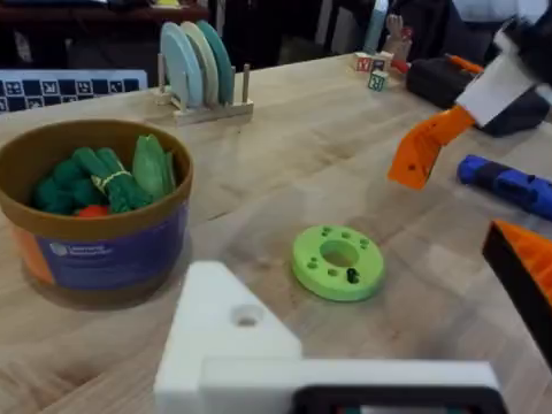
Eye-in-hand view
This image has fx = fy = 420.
Q1. Please verify whether the lens is less than 90 cm from point (383, 306).
(A) No (B) Yes
A1. (B)

Q2. Please tell me whether point (522, 40) or point (211, 196) is farther from the camera.
(A) point (211, 196) (B) point (522, 40)
A2. (A)

Q3. Say the depth of point (254, 231).
(A) 25.6 cm (B) 124.9 cm (C) 43.4 cm (D) 73.6 cm
A3. (C)

Q4. Let me know the depth of point (85, 71).
(A) 69.8 cm (B) 145.4 cm (C) 100.7 cm (D) 48.3 cm
A4. (B)

